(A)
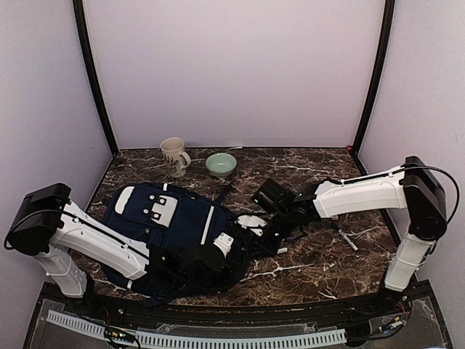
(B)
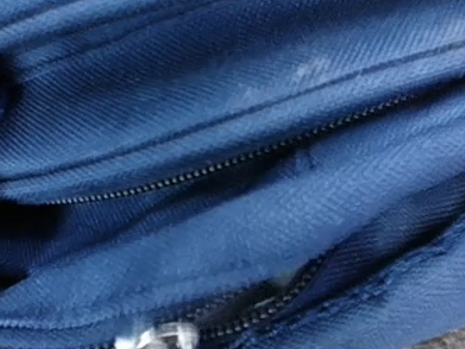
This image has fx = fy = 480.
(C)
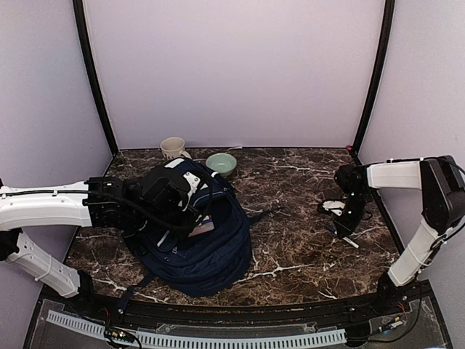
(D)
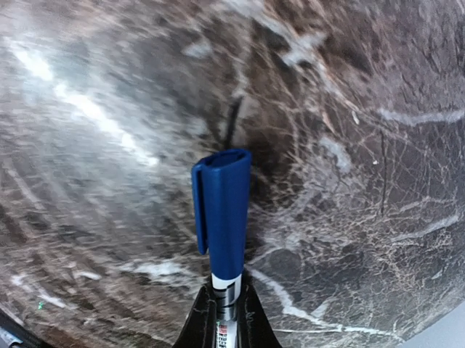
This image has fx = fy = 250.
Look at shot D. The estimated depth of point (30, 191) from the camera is 76 mm.
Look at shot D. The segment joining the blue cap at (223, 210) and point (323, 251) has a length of 50 mm.
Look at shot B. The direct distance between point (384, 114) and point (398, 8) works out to 17 mm.
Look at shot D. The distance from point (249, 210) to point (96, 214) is 54 mm.
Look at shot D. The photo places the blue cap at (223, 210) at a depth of 61 mm.
